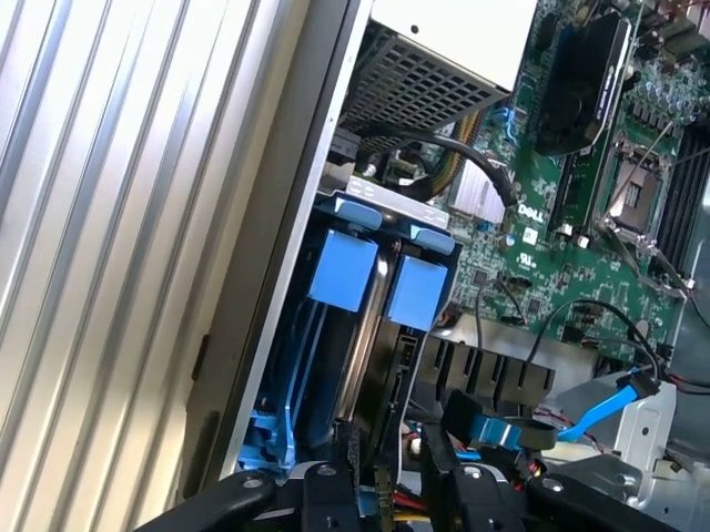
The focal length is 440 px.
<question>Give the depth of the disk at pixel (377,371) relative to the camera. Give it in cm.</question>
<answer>17.4</answer>
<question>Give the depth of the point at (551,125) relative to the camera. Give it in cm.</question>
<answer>31.7</answer>
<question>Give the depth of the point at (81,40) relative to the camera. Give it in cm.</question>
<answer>26.6</answer>
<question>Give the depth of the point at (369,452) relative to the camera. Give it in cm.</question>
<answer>17.2</answer>
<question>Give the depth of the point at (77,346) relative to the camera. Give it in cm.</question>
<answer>27.5</answer>
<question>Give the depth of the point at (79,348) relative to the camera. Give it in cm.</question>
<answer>27.5</answer>
